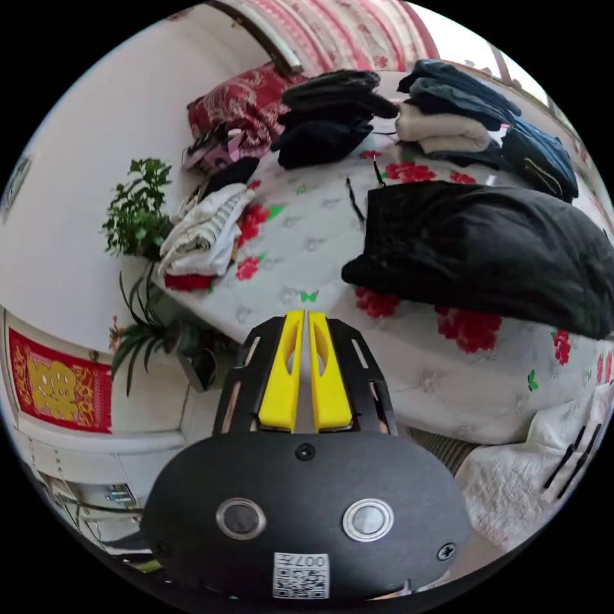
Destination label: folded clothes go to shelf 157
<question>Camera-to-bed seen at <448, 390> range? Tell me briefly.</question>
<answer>The depth is 20.9 centimetres.</answer>
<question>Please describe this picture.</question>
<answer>A fisheye view shows a black gripper with yellow fingers in front of a white surface with a red floral pattern, with folded clothes on it and green plants to the left.</answer>
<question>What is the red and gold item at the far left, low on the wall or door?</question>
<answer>A decoration with a large gold character</answer>
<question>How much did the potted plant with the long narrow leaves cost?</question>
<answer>The photo can't show what the plant cost.</answer>
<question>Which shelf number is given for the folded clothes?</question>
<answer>Shelf 157</answer>
